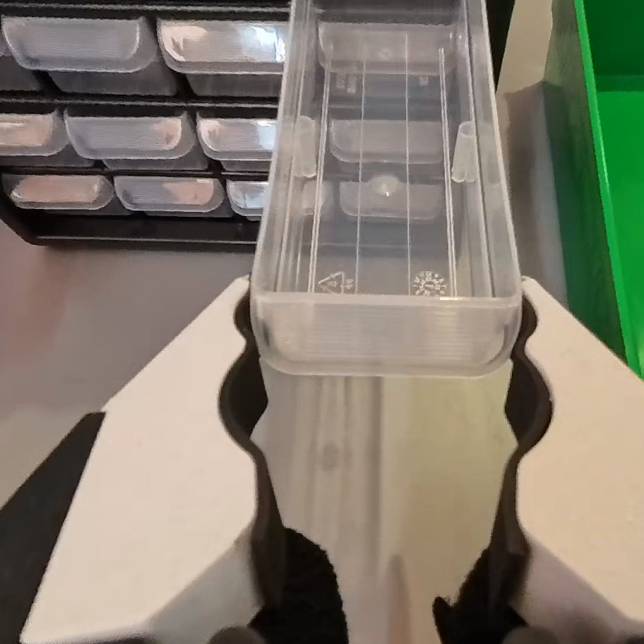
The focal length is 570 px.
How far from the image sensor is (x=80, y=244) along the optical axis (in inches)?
14.95

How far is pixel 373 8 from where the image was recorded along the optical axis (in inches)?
7.05

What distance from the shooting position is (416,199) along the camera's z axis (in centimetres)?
15.3

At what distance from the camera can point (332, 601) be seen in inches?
10.53

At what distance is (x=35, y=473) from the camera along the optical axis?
0.085m

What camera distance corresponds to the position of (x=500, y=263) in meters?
0.123

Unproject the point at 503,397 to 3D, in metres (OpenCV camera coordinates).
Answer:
(0.104, 0.043, 0.305)

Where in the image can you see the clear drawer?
(379,175)

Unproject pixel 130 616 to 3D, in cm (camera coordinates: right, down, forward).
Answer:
(-2.0, 3.3, 6.5)

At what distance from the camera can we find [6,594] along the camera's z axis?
0.226ft

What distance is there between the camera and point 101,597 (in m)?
0.067
